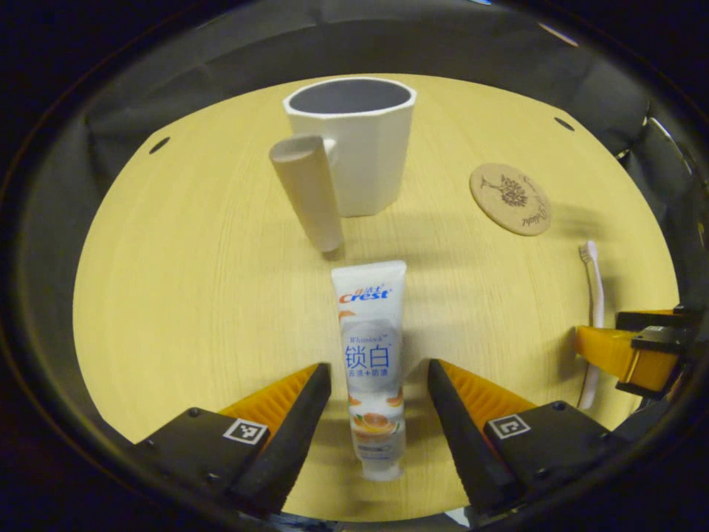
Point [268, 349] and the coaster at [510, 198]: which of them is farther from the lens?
The coaster at [510, 198].
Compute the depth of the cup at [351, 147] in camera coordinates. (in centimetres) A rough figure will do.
12 centimetres.
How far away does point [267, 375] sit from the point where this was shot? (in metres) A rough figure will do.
0.15 metres.
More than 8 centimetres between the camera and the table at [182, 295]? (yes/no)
Yes.
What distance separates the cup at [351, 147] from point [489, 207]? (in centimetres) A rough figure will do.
15 centimetres.
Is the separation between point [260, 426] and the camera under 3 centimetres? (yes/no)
No.
